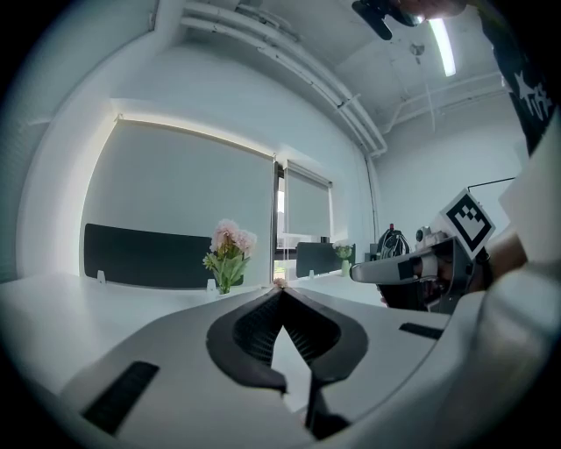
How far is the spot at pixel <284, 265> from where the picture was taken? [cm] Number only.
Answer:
111.0
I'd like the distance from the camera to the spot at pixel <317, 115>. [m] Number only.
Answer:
1.368
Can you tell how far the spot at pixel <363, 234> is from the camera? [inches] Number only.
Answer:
63.2
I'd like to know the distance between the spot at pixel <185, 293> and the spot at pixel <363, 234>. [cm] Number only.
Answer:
191.6
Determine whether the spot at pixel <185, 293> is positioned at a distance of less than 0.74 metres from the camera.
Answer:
Yes
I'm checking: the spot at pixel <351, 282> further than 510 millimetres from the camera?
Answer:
Yes
